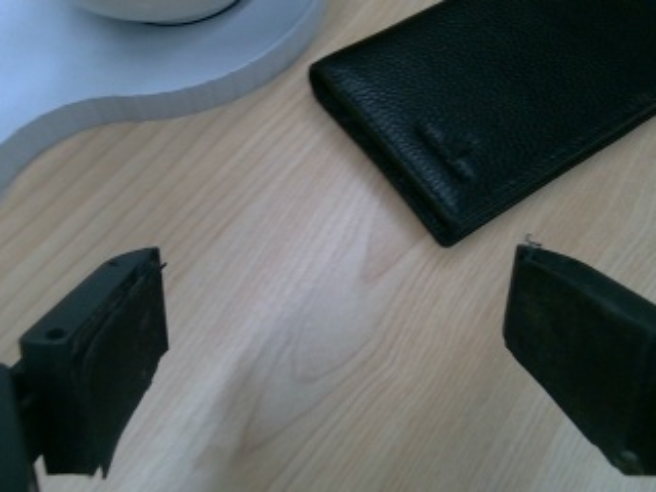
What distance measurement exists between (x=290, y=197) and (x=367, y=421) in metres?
0.087

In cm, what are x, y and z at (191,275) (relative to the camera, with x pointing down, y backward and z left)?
(1.1, -16.0, 5.0)

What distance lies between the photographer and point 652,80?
19.2 cm

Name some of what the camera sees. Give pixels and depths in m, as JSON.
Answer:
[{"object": "wallet", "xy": [509, 97], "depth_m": 0.183}]

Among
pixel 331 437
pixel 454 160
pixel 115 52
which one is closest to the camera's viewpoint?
pixel 331 437

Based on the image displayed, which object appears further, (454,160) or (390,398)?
(454,160)

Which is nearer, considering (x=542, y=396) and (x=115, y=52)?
(x=542, y=396)

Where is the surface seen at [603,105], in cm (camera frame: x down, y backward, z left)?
(-5.5, -18.5, -10.8)

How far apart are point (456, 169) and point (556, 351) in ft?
0.304

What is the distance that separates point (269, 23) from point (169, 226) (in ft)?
0.341

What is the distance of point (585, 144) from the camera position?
0.178 meters

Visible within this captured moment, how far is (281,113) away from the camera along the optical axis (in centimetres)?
19.4

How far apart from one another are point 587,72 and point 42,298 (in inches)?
9.11

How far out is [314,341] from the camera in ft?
0.503

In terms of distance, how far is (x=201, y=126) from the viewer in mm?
189

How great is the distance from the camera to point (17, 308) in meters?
0.151

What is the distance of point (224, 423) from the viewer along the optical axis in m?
0.140

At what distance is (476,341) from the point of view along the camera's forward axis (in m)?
0.156
